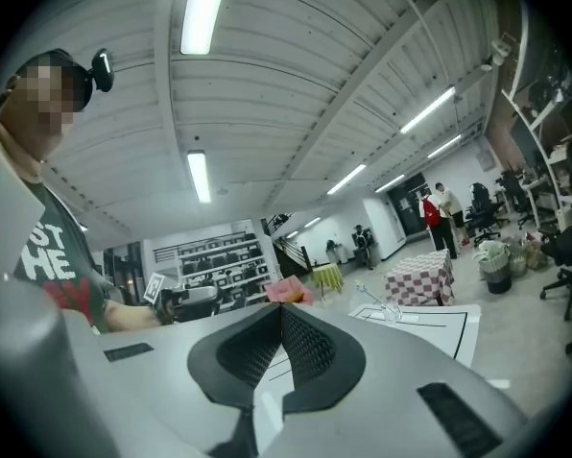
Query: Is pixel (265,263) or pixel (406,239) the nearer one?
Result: Pixel (265,263)
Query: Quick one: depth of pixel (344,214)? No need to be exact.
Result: Approx. 5.2 metres
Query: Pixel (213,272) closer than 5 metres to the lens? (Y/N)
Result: Y
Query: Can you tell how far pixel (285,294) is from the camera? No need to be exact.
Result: Approx. 2.5 metres
